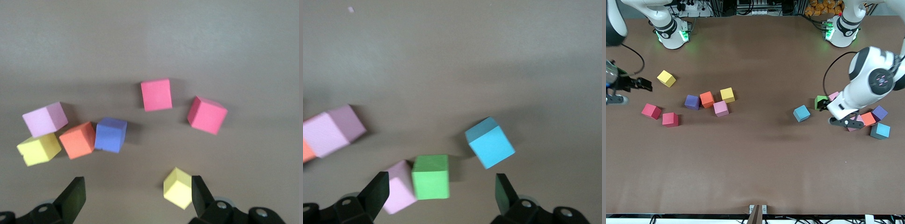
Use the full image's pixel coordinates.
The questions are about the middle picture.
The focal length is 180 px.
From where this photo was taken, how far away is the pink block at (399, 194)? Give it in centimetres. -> about 32.9 centimetres
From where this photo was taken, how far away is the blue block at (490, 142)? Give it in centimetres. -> about 31.2 centimetres
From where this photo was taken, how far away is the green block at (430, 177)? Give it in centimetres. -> about 32.2 centimetres
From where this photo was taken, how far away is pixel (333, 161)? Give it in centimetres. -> about 37.2 centimetres
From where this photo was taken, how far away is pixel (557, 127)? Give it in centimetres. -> about 37.2 centimetres
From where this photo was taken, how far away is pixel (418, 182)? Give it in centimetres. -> about 32.3 centimetres
